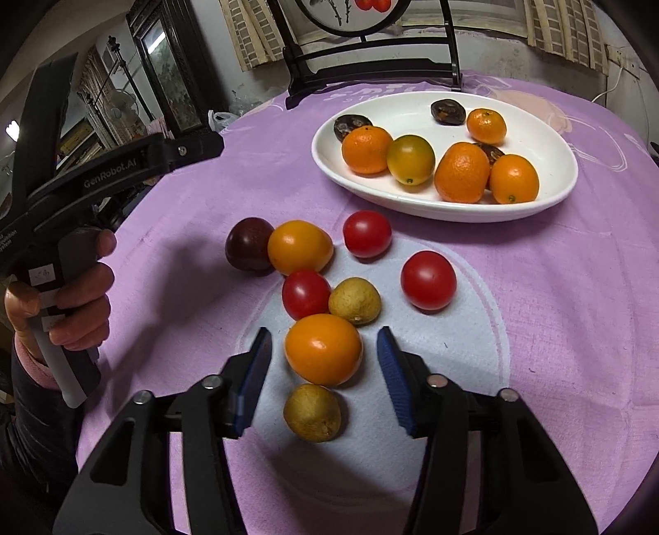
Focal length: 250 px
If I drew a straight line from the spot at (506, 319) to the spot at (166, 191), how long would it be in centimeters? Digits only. 45.8
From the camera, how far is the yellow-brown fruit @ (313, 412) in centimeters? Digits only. 9.3
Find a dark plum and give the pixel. (249, 243)
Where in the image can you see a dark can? not in frame
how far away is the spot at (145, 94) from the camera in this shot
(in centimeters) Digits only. 122.3
